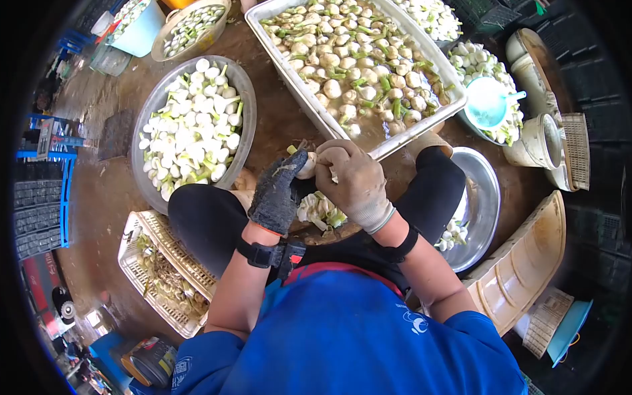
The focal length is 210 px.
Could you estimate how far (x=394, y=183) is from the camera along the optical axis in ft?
3.037

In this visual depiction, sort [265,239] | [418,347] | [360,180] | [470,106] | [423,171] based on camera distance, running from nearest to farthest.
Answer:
[418,347] → [360,180] → [265,239] → [423,171] → [470,106]

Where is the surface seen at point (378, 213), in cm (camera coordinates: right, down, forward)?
(8.8, 2.3, 27.7)

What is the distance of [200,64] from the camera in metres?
0.603

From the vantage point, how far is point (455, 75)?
0.474 metres

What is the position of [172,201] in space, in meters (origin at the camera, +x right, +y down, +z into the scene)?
(-0.332, 0.005, 0.390)

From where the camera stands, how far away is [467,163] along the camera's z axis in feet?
2.577

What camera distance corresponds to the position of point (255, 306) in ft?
0.933

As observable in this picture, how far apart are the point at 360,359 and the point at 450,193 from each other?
1.358 feet

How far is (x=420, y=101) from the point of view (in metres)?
0.537

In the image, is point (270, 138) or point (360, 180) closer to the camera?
point (360, 180)

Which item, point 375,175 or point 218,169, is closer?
point 375,175

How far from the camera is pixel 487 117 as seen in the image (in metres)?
0.623

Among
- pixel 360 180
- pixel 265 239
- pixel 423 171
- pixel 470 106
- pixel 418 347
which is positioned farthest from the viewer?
pixel 470 106

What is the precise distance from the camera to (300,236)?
837 millimetres

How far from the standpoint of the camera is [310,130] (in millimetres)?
839

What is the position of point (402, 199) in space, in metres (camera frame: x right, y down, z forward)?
(0.221, 0.005, 0.492)

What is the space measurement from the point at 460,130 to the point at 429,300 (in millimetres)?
955

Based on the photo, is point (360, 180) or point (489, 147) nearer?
point (360, 180)

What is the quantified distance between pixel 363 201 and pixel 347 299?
0.438 feet

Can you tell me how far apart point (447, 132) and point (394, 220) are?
0.883 m

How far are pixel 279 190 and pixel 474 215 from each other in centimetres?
108.1

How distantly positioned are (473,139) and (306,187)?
3.517 feet
